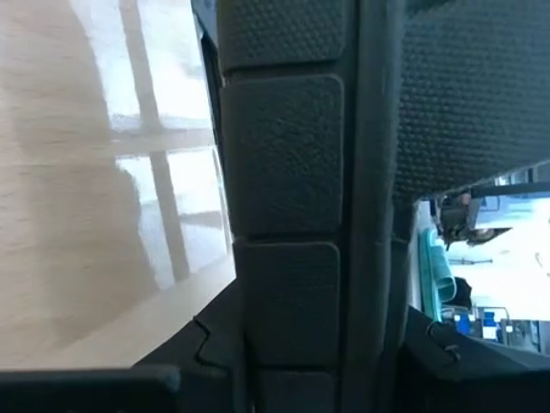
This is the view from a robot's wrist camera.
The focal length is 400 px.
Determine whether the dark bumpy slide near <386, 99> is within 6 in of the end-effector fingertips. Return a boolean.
true
